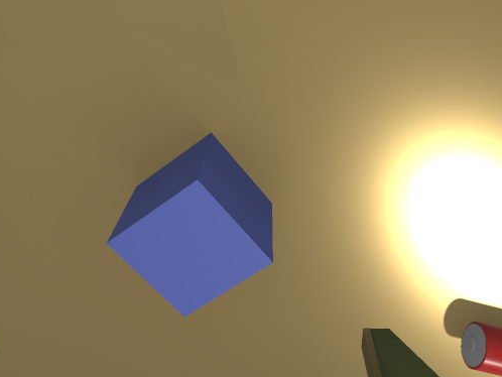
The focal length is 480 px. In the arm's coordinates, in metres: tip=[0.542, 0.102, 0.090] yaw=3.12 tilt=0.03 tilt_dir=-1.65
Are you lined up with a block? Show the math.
Block: pixel (196, 227)
Spot straight below the gripper: (197, 253)
Gap right in the image ≈ 0.000 m
Gap up in the image ≈ 0.007 m
Image right, in the arm's axes = (cos(yaw), sin(yaw)) = (cos(3.12), sin(3.12)) = (-1.000, 0.022)
Image up, in the arm's axes = (-sin(yaw), cos(yaw)) = (-0.022, -1.000)
Move = gap right × image right + gap up × image up = 0.000 × (-1.000, 0.022) + 0.007 × (-0.022, -1.000) = (0.000, -0.007) m
Goal = tip + move = (0.542, 0.102) + (0.000, -0.007) = (0.542, 0.095) m
Length of the move = √(0.000² + (-0.007)²) = 0.007 m
Lined up (within 0.02 m)? 0.007 < 0.02, so yes
